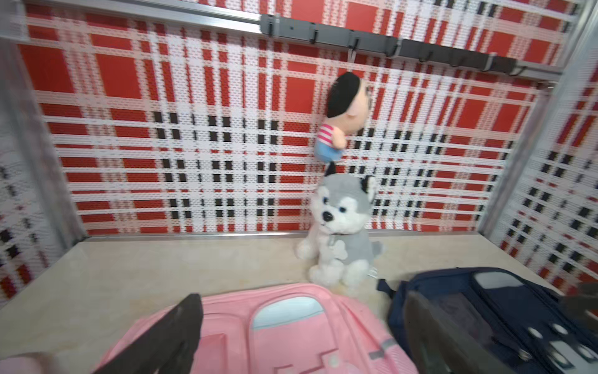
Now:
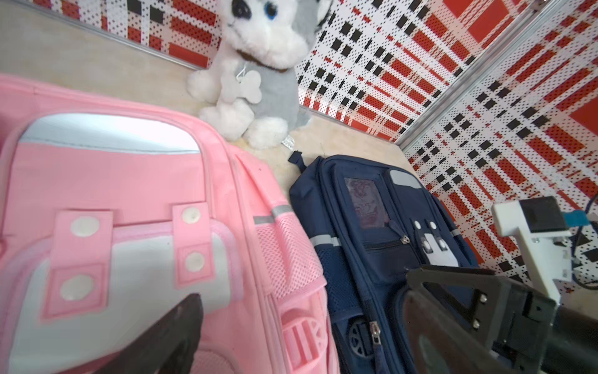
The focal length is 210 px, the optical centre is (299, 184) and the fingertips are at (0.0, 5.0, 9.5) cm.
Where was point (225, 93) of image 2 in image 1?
[323, 257]
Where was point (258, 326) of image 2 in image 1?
out of view
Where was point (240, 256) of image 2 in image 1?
out of view
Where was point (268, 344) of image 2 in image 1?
out of view
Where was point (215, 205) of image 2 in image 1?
[342, 349]
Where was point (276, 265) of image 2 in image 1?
out of view
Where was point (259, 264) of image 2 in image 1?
out of view
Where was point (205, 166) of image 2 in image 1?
[329, 320]
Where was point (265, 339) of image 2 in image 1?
out of view
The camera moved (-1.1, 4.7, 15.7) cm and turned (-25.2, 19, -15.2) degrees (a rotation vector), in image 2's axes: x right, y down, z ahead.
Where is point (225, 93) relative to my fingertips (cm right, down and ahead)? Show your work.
In image 1: (323, 257)
Lens distortion: small, but non-square pixels can throw off triangulation
Depth by eye ≈ 27.1 cm
Right of the camera ≈ -9.7 cm
Down from the camera ≈ -11.0 cm
Offset = (right, down, depth) − fingertips = (-9.7, -11.0, 27.1) − (0.0, 5.0, 9.5) = (-9.7, -16.0, 17.6) cm
Would closing now pinch that exact spot? no
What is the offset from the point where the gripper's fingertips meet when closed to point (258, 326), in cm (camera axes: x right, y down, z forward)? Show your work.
In image 1: out of view, so can't triangulate
Depth by eye ≈ 15.7 cm
Right of the camera ≈ -3.1 cm
Down from the camera ≈ 10.0 cm
Offset = (right, down, depth) − fingertips = (-3.1, 10.0, 15.7) − (0.0, 5.0, 9.5) = (-3.1, 5.0, 6.2) cm
Would closing now pinch that exact spot? no
